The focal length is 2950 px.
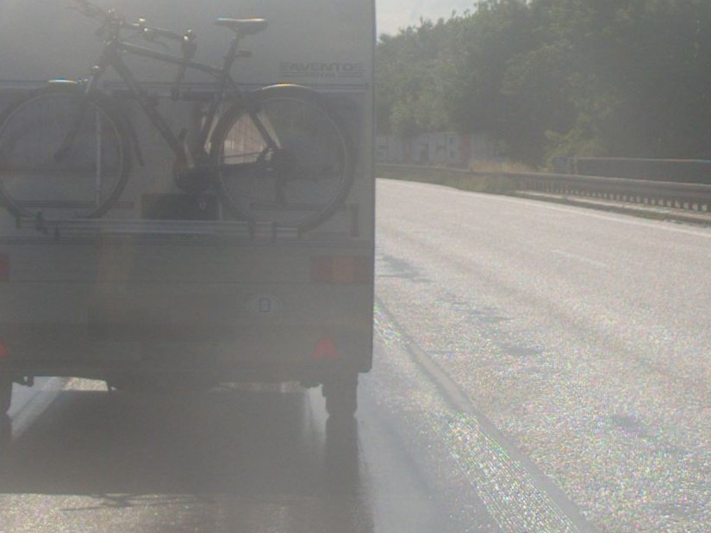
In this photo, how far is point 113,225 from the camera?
14.1 metres

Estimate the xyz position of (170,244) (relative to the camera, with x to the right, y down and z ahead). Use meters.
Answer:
(-0.89, -0.10, 14.19)

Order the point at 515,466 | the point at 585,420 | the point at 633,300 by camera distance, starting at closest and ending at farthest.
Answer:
the point at 515,466 < the point at 585,420 < the point at 633,300

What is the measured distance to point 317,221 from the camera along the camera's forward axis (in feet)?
47.4

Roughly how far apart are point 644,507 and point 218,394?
3075mm

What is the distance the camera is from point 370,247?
14.5 m

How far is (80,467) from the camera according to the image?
14104mm

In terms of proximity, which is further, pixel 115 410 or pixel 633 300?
pixel 633 300

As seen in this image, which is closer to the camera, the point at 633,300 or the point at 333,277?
the point at 333,277

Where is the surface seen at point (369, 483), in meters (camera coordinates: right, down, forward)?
(0.07, 1.06, 14.53)

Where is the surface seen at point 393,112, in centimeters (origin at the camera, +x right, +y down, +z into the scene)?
(19, -75, 1454)

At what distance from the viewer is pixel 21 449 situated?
571 inches

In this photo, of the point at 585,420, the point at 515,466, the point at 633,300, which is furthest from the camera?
the point at 633,300

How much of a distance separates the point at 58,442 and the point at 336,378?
4.97 feet

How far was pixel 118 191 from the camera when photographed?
14.4 meters

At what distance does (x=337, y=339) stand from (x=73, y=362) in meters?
1.30

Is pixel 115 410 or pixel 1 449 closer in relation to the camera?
pixel 1 449

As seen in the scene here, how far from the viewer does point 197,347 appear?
47.4 feet

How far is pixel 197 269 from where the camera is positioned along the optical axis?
14398mm

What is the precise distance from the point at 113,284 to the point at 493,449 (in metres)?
2.12

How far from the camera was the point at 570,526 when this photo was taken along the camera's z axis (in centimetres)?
1184

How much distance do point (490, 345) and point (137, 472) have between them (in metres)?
8.43

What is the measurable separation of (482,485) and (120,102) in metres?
2.56
